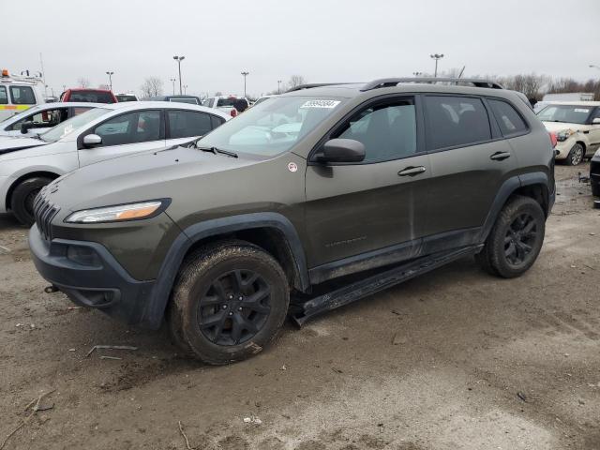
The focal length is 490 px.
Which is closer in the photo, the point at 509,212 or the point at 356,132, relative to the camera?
the point at 356,132

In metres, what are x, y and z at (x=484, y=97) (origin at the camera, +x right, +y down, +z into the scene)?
(1.66, -1.15, 4.43)

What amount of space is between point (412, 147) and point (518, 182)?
1315 millimetres

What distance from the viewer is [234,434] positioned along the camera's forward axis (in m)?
2.53

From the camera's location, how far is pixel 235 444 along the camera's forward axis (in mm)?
2457

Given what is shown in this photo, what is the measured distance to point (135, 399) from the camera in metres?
2.82

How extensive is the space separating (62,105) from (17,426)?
26.3 feet

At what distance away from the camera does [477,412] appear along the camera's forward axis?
2.74 m

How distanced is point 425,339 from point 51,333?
9.03 ft

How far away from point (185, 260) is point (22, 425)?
1.20 m

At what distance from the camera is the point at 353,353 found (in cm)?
336

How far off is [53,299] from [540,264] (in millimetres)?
4774

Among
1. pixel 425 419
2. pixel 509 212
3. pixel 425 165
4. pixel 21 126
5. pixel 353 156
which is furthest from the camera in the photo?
pixel 21 126

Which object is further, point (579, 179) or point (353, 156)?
point (579, 179)

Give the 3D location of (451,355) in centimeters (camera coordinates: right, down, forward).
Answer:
(104, 90, 336)

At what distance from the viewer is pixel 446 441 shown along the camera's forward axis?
8.18ft

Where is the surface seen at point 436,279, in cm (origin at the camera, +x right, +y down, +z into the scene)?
(134, 54, 480)

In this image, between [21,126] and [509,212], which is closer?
[509,212]

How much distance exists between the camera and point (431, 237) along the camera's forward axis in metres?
3.99

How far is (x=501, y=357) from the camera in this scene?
3336mm

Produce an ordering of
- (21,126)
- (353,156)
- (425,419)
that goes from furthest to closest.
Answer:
(21,126)
(353,156)
(425,419)

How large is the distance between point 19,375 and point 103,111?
15.4 ft

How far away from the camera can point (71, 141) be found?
6539mm
